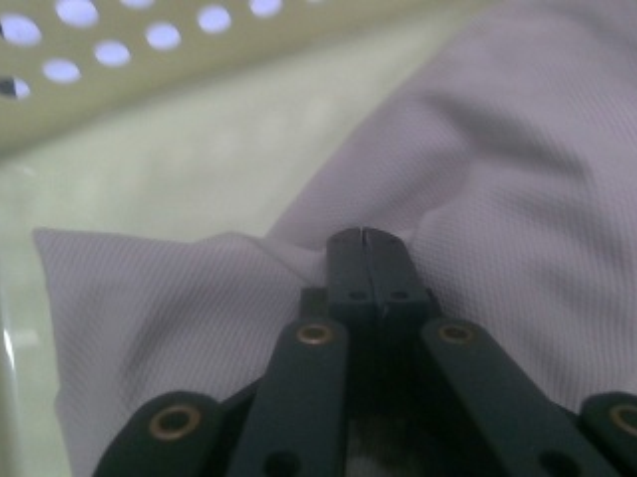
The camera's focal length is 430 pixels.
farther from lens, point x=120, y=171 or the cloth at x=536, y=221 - Point x=120, y=171
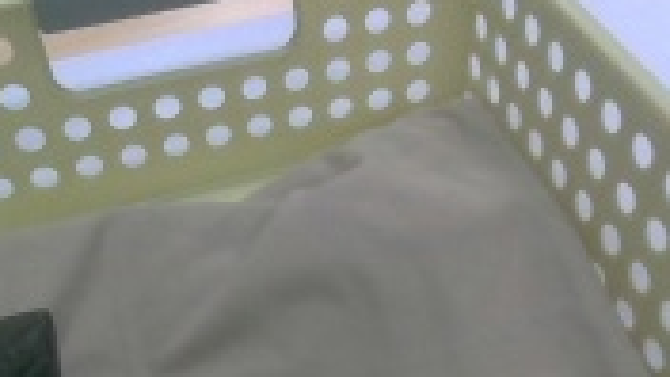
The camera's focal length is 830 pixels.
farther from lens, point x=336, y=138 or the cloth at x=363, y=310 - Point x=336, y=138
